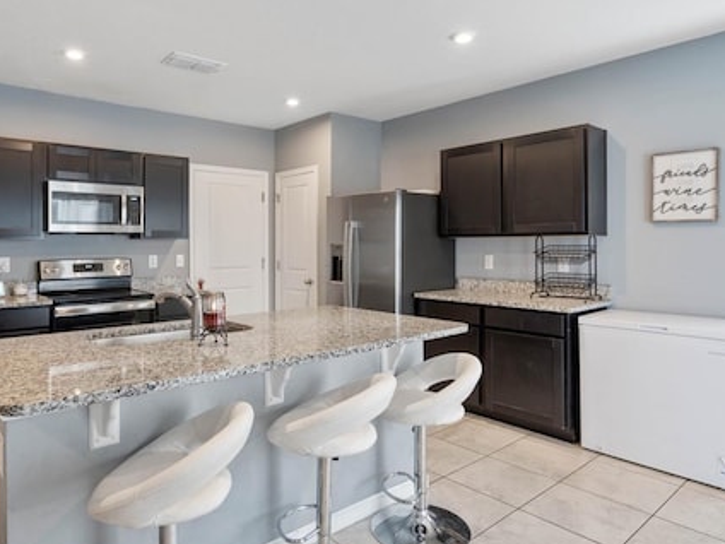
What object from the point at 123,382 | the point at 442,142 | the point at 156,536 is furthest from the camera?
the point at 442,142

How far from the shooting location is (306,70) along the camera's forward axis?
12.1ft

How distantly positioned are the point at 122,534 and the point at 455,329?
165 cm

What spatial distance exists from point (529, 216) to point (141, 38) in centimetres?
295

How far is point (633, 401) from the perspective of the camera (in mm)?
3279

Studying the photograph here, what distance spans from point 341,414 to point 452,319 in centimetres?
256

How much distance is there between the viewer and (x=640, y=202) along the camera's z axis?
3713 millimetres

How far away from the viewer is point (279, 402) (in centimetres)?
217

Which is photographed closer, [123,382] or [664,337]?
[123,382]

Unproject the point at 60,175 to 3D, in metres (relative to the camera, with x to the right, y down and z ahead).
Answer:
(-2.37, -0.76, 3.76)

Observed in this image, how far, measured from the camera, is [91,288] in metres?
4.22

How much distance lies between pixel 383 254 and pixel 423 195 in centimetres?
61

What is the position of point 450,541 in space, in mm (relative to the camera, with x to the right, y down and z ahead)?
(377, 1190, 2377)

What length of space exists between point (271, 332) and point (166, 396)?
1.85ft

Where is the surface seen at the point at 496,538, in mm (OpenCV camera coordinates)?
(593, 1200, 2449)

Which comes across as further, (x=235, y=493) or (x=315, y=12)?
(x=315, y=12)

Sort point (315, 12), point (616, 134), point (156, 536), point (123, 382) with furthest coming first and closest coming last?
point (616, 134) → point (315, 12) → point (156, 536) → point (123, 382)

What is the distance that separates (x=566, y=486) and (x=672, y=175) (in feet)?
6.89

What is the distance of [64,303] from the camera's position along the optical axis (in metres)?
3.64

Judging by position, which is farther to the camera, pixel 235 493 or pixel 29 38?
pixel 29 38

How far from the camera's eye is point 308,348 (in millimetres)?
1931

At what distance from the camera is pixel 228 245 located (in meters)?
5.18

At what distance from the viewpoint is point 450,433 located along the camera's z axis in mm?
3728
